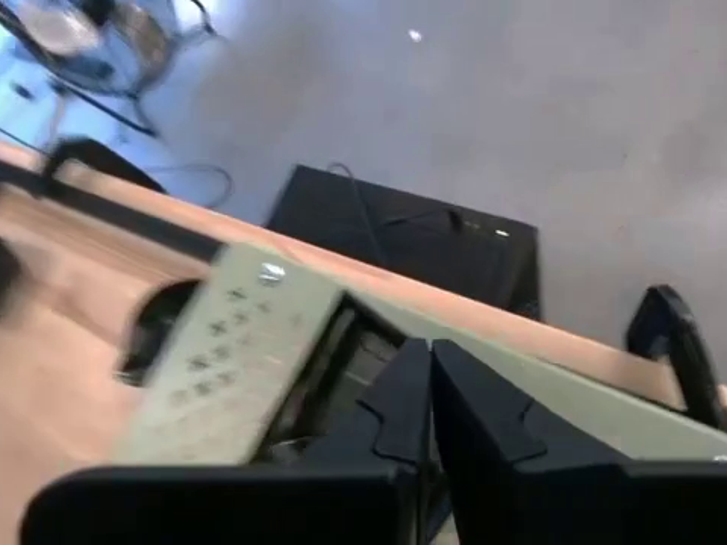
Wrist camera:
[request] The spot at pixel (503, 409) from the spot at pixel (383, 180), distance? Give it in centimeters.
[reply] 141.8 centimeters
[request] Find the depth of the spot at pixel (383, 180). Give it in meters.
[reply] 1.456 meters
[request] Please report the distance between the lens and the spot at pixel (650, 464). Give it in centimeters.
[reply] 3.5 centimeters
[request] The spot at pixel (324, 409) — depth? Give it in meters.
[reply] 0.162 meters
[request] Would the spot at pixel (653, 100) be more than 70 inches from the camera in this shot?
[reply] no
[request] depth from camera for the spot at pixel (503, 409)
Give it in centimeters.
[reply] 7.0 centimeters
